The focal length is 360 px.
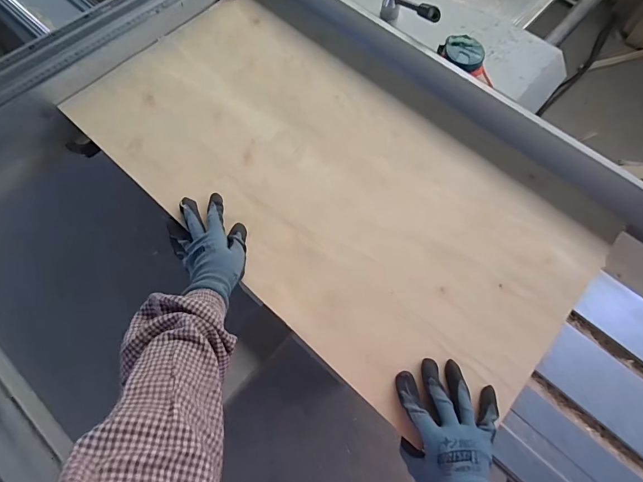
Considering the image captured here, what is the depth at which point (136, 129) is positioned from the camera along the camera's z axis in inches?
22.64

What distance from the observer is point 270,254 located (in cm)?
49.8

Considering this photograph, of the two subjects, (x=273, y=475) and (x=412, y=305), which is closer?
(x=412, y=305)

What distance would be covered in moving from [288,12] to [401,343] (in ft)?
2.016

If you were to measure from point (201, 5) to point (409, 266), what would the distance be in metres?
0.610

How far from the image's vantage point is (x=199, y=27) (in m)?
0.663

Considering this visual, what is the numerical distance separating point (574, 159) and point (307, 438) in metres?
1.051

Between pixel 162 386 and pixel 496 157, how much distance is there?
56.6 cm

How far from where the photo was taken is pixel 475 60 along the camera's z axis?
0.570 m

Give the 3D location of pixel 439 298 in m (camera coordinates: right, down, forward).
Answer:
(0.160, 0.078, 0.484)

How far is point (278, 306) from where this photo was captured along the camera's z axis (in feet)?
1.538

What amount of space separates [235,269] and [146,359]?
0.156 metres

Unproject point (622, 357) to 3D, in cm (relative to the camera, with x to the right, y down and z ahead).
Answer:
(41.1, 15.9, 48.9)

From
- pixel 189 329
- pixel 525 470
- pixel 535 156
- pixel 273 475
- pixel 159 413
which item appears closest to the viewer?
pixel 159 413

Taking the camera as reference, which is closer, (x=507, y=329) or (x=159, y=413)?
(x=159, y=413)

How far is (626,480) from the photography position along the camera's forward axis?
0.424 meters

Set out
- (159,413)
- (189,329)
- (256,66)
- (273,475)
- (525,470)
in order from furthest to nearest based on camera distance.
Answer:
1. (273,475)
2. (256,66)
3. (525,470)
4. (189,329)
5. (159,413)

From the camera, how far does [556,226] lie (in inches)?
20.09

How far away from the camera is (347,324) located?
0.466 meters

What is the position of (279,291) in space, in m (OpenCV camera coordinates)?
(-0.056, 0.067, 0.477)

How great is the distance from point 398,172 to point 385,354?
26.8cm

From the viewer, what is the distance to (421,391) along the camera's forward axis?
434 mm

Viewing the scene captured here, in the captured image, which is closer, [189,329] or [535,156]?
[189,329]
